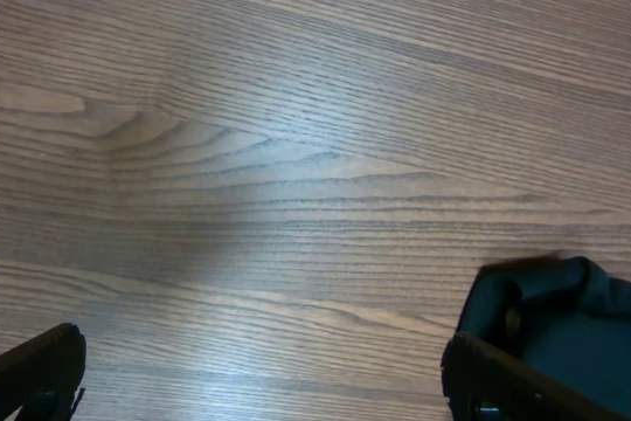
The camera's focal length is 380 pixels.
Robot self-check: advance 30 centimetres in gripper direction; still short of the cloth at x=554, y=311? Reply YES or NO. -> NO
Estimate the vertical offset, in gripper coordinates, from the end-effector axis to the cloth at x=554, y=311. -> down: 13.1 centimetres
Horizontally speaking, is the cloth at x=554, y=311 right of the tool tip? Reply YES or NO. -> YES
